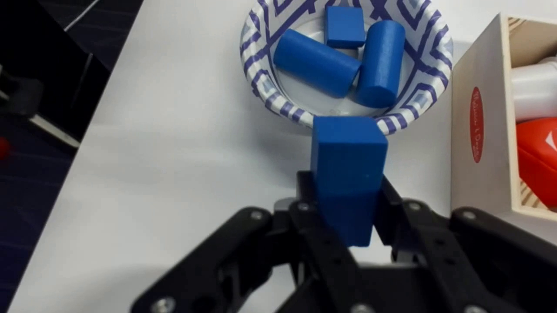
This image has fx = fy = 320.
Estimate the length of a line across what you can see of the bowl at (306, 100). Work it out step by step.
Real span ≈ 14.5 cm
Opposite edges: (243, 67), (451, 67)
Span in pixels = 451 − 243 = 208 px
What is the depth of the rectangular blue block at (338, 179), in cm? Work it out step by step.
Real span ≈ 3.0 cm
Opposite edges: (313, 178), (380, 182)
Span in pixels = √((380 − 313)² + (182 − 178)²) = 67 px
Distance = focal length × real span ÷ span in pixels = 320 × 3.0 ÷ 67 = 14.3 cm
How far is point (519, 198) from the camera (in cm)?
16.4
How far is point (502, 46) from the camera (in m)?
0.199
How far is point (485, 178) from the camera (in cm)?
18.8
